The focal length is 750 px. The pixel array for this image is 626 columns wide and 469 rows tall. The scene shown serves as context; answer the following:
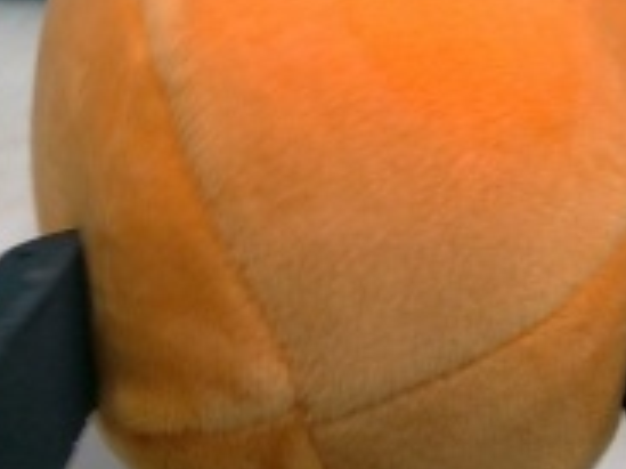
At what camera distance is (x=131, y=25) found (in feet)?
0.24

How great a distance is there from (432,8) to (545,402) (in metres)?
0.04

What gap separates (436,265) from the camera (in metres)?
0.07

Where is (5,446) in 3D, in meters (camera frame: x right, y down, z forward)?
(-0.027, 0.019, 0.065)

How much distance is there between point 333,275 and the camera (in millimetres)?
69

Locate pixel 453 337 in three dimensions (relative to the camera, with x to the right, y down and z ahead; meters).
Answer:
(0.013, 0.010, 0.069)

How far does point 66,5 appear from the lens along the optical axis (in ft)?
0.27

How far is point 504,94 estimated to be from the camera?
2.85 inches

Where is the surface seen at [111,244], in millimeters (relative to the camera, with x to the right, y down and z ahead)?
(-21, 1, 78)

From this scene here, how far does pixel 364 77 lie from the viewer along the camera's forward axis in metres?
0.07

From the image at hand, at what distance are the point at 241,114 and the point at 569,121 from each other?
0.03m

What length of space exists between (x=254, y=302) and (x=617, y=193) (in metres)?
0.04

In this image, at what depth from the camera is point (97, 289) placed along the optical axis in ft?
0.27

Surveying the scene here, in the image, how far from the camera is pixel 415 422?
7.0 cm

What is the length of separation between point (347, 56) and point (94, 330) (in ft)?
0.14

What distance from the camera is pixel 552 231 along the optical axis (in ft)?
0.24
